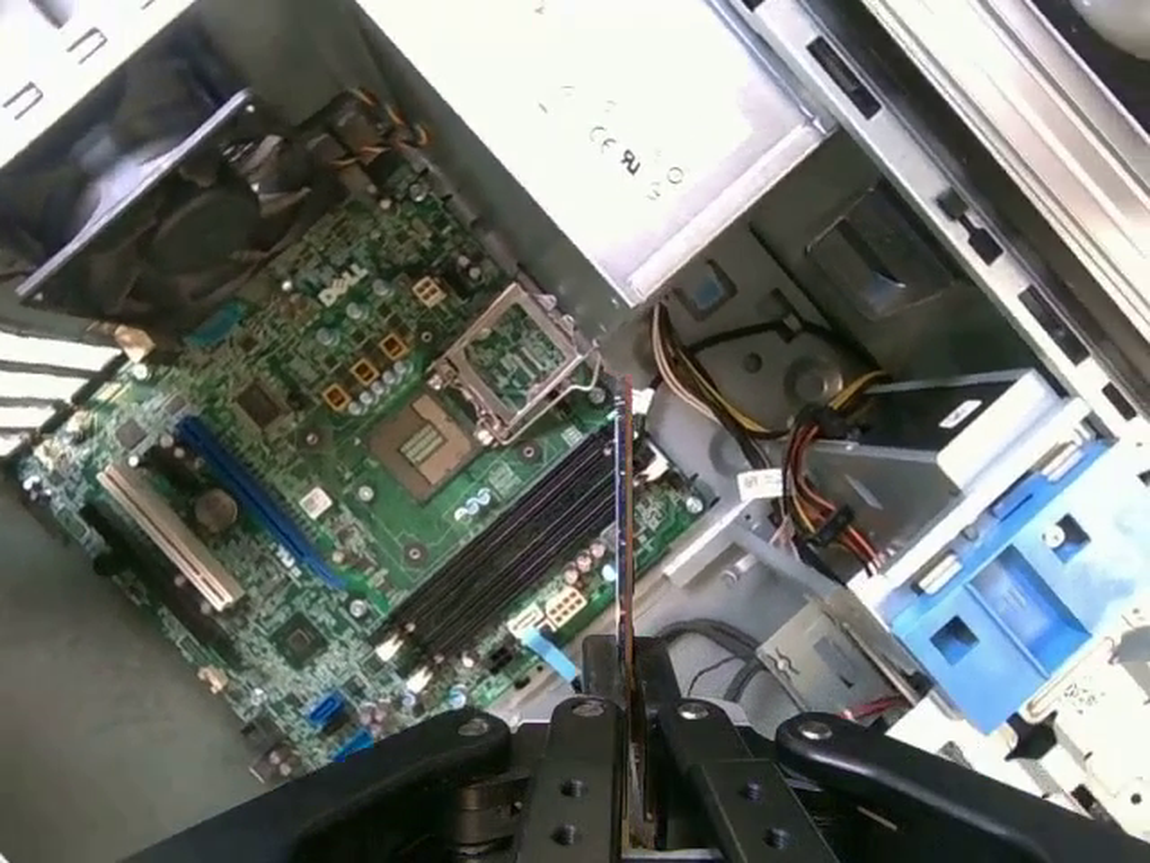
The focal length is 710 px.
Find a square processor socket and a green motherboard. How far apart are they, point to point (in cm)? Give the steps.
Square processor socket: pixel (421, 444), depth ≈ 34.6 cm
Green motherboard: pixel (297, 387), depth ≈ 34.4 cm
Gap in the image plane ≈ 6.6 cm
Depth gap = 34.6 - 34.4 = 0.2 cm
Straight-line distance = √(gap in the image plane² + depth gap²) = √(6.6² + 0.2²) = 6.6 cm
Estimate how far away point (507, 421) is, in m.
0.341
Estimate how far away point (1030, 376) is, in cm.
20.8
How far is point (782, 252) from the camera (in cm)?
34.6
